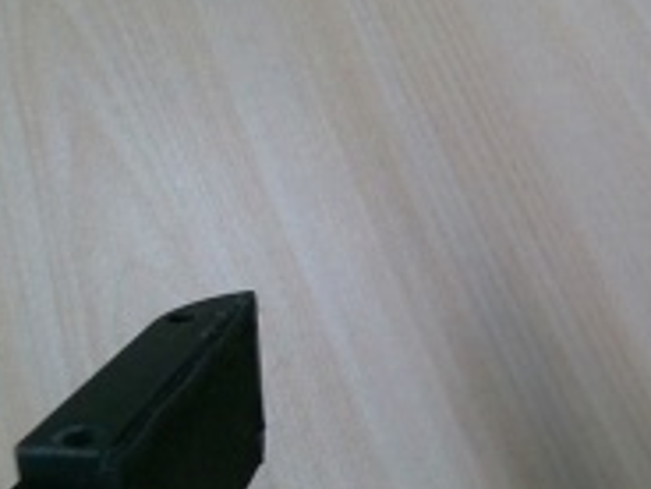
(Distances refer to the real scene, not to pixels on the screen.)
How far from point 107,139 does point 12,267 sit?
37mm

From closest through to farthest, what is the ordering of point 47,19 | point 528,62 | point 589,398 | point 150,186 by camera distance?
point 589,398
point 528,62
point 150,186
point 47,19

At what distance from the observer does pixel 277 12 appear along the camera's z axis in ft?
0.64

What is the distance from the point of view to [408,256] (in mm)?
168

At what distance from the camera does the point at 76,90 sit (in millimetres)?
205

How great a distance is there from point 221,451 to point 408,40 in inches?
4.77

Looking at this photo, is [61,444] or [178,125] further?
[178,125]

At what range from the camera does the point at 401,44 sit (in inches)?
7.13

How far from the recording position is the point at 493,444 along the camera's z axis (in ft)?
0.50

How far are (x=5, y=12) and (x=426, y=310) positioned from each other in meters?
0.14

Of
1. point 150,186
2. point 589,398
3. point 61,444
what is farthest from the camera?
point 150,186

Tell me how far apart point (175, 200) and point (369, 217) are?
0.155 feet

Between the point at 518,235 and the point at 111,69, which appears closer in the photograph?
the point at 518,235

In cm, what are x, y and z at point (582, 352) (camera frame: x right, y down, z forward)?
(5.3, 2.2, 15.1)

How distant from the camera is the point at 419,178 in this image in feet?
0.56

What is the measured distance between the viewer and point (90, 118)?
20.2 cm

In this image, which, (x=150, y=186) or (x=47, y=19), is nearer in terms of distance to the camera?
(x=150, y=186)

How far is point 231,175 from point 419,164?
4.4cm

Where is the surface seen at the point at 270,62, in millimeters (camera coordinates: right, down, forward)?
(-12, -43, 191)

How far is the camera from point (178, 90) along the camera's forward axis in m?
0.20

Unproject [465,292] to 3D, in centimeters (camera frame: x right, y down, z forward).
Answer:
(3.0, 1.0, 16.2)

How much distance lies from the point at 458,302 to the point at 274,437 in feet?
0.16

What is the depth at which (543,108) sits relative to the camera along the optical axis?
0.17 meters
